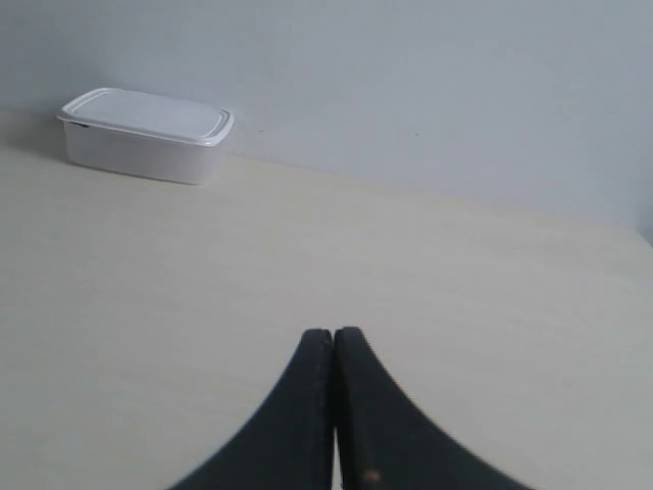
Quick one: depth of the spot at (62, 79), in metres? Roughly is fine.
Approximately 0.69 m
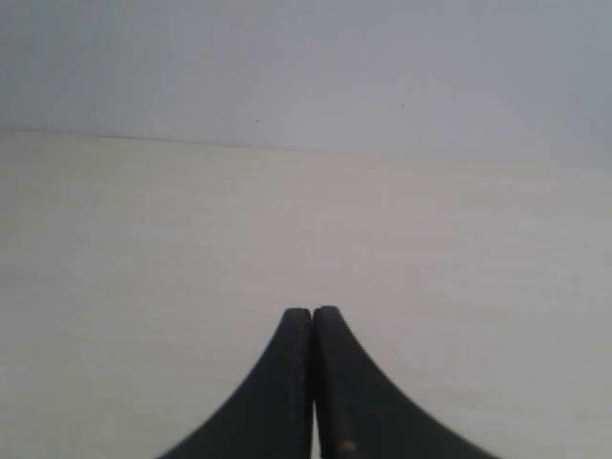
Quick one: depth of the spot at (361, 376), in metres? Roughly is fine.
Approximately 0.08 m
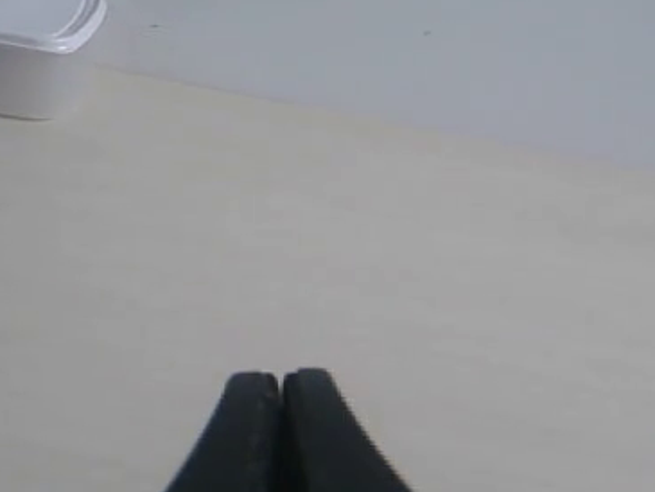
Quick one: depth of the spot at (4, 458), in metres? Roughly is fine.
Approximately 0.36 m
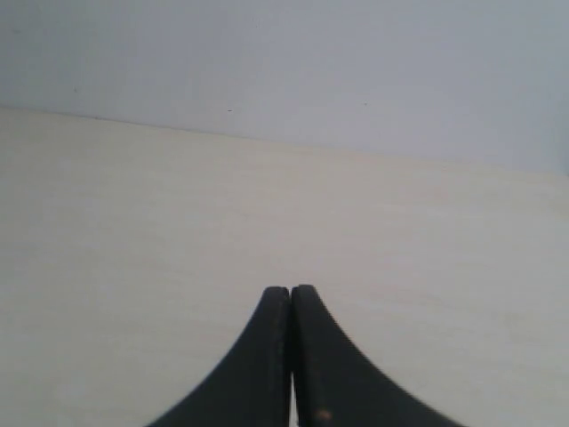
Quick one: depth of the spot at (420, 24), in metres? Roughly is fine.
Approximately 0.61 m
